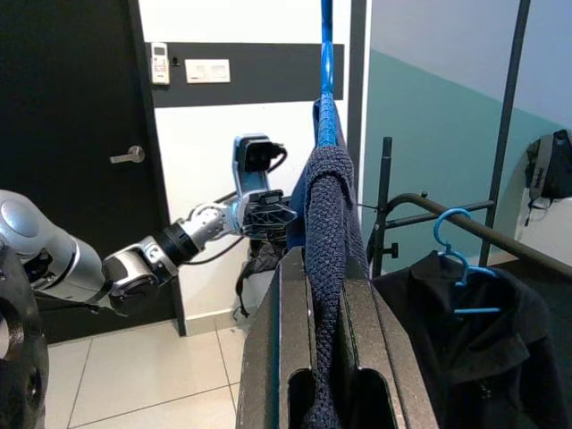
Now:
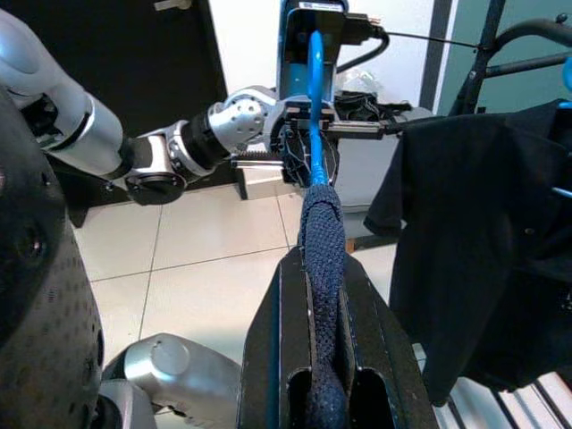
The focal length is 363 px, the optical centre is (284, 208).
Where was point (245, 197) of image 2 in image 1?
[183, 334]
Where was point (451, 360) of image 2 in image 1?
out of view
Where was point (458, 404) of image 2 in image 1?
out of view
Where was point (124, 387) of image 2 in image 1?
out of view
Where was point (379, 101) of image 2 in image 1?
hidden
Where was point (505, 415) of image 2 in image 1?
out of view
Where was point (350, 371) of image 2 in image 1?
on the gripper
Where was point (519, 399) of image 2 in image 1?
out of view
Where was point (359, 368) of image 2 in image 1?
on the gripper
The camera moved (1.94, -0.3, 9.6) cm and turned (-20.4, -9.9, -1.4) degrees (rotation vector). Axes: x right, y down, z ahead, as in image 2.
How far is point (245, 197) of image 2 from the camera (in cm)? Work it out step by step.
Match in image 1: (183, 334)
Lens distortion: small
With the camera's turn undone = (183, 334) rotated by (20.4, 9.9, 1.4) degrees = (251, 197)
Parallax in x = 251 - 245 = 6 px, too small to triangulate
Depth: about 169.9 cm
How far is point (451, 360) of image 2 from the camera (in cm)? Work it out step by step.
Match in image 1: out of view, so can't triangulate
Depth: about 58.9 cm
